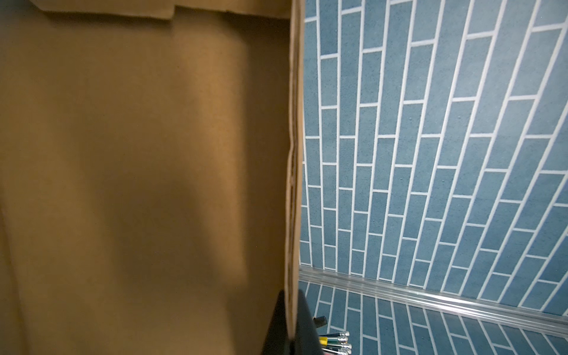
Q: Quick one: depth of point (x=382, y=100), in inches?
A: 16.3 in.
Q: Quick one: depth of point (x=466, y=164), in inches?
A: 16.2 in.
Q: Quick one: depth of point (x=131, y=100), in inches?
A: 3.3 in.
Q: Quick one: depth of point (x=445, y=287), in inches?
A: 21.7 in.
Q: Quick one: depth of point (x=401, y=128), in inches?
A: 16.7 in.
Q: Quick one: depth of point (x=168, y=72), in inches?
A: 3.2 in.
